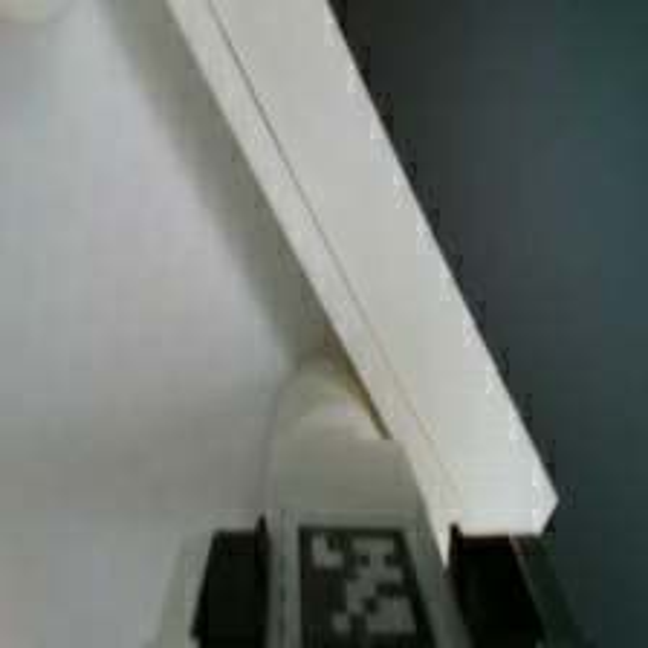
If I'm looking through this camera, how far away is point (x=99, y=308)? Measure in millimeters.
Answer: 129 mm
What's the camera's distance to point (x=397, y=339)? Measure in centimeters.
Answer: 11.5 cm
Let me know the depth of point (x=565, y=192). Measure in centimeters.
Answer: 14.8 cm
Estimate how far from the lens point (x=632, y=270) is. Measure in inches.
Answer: 6.1 in
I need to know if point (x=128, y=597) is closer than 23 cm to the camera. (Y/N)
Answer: Y
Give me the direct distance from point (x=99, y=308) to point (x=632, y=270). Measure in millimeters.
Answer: 168 mm
